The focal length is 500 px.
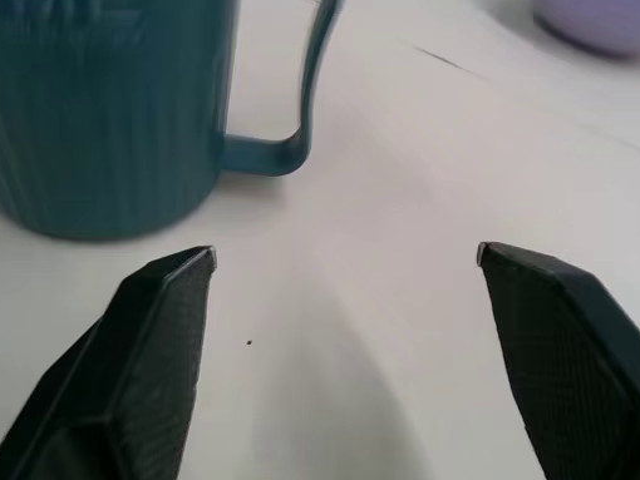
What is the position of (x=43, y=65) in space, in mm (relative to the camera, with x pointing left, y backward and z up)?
(57, -100, 36)

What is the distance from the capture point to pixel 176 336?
0.075 m

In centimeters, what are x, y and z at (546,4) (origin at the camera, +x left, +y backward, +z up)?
(-15.2, -32.4, 15.8)

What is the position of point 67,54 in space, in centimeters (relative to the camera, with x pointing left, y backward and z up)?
(5.1, -9.9, 3.8)

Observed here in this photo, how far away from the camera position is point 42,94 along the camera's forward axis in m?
0.105

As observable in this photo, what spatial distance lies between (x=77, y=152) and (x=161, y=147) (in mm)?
20

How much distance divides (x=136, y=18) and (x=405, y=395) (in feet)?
0.363

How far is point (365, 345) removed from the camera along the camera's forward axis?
0.141 m

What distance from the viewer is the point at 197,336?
8.8 centimetres

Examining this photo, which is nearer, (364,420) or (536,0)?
(364,420)

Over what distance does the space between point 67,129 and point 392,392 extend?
0.340ft

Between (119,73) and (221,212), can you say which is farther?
(221,212)

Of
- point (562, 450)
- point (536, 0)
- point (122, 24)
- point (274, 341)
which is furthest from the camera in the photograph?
point (536, 0)

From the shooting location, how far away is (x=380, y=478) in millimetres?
118

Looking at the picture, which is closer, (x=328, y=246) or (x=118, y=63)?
(x=118, y=63)

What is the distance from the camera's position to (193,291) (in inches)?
3.42

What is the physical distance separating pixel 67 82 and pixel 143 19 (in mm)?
21

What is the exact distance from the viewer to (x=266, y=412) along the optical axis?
0.123 meters

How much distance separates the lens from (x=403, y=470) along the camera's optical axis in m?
0.120

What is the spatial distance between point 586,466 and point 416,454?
0.065m

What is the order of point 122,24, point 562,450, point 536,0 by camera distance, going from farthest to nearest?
point 536,0, point 122,24, point 562,450

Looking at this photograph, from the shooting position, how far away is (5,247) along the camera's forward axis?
139 mm

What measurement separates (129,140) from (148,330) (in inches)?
2.79
